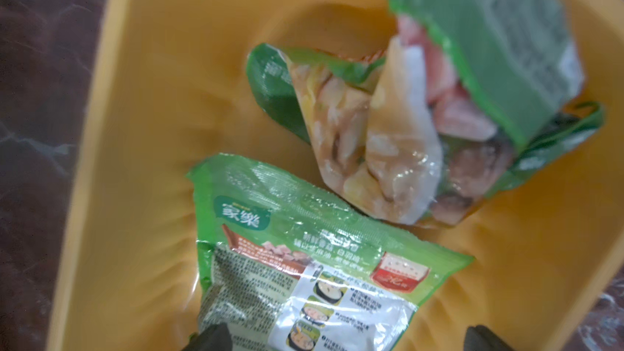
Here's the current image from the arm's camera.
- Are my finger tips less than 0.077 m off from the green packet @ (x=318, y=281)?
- yep
